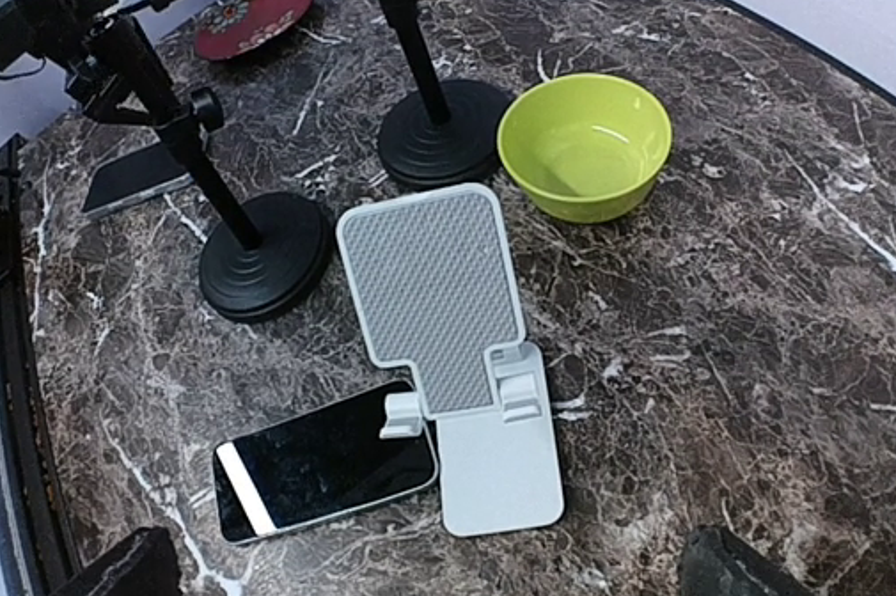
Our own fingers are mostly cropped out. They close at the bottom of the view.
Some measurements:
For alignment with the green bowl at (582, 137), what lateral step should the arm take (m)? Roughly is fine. right by 0.11
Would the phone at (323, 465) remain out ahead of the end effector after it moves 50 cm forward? No
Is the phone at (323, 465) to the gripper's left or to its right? left
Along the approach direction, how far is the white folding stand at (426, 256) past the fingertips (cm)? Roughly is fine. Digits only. 15
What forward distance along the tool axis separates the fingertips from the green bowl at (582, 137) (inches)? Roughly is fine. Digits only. 14
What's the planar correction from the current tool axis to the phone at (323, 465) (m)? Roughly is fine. left by 0.06 / down by 0.17
